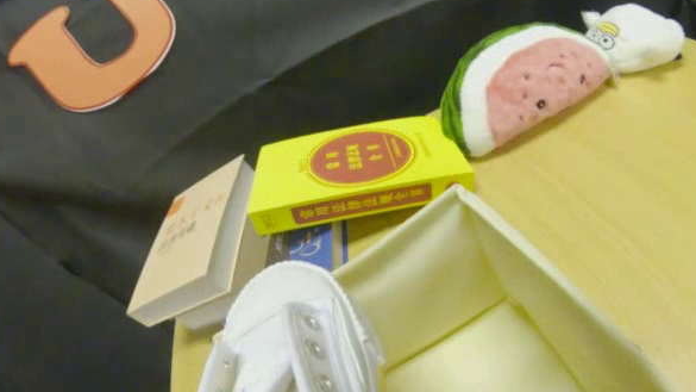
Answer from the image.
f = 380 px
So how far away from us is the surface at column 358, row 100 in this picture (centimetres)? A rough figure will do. The distance from the camera to the surface at column 358, row 100 is 69 cm.
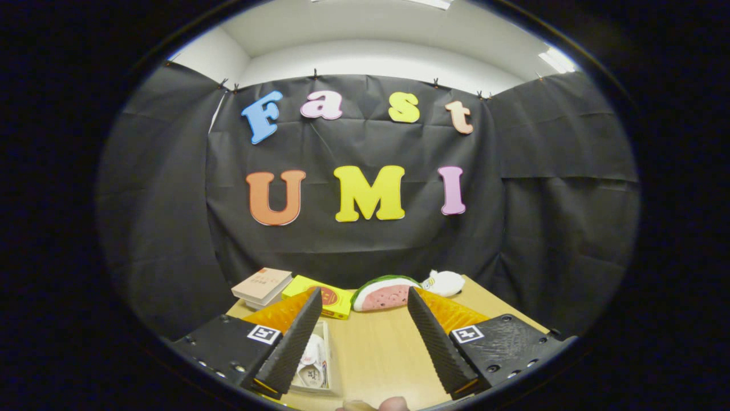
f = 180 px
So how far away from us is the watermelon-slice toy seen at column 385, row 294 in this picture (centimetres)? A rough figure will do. The distance from the camera to the watermelon-slice toy seen at column 385, row 294 is 61 cm.
